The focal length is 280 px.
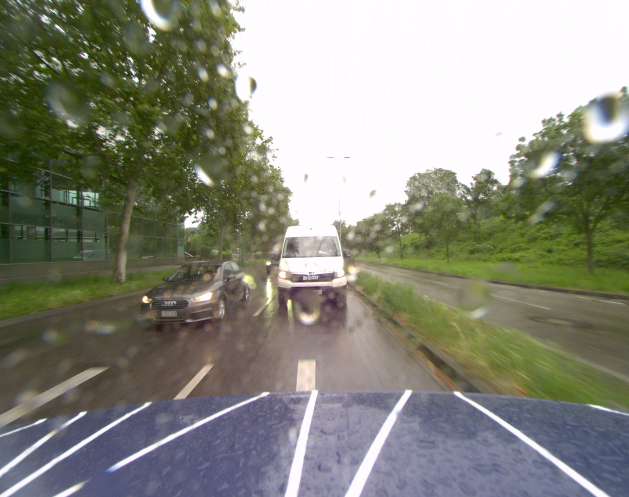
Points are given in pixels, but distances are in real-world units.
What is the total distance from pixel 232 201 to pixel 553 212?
21.5 meters

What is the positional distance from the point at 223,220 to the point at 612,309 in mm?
27576

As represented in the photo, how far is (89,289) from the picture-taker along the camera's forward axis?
11.1 m

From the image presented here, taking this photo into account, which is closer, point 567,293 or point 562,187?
point 567,293

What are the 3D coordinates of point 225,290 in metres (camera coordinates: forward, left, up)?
(6.99, 2.25, -1.05)

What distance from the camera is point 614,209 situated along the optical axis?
12.6 metres

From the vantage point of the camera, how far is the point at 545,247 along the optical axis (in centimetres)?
2155

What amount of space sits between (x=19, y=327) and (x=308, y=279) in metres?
7.44

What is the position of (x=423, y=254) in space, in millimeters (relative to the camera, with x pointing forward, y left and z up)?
(43202, -17077, -942)

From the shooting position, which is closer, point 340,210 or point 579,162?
point 579,162

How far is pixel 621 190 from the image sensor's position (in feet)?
42.0

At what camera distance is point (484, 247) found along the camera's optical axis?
2994 centimetres

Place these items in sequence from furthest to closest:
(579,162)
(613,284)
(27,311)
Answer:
(579,162) → (613,284) → (27,311)

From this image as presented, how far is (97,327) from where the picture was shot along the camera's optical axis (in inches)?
271

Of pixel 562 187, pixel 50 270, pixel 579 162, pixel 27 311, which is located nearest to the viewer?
pixel 27 311

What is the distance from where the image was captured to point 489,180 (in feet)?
102

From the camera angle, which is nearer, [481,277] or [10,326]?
[10,326]

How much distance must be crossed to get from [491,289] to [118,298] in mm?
15776

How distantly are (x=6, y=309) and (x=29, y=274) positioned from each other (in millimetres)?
14205

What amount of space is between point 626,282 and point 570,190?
181 inches

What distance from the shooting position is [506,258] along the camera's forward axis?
23376 millimetres

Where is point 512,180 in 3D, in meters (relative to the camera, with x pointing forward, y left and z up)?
(14.36, -10.27, 3.53)

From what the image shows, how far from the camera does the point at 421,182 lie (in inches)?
1779
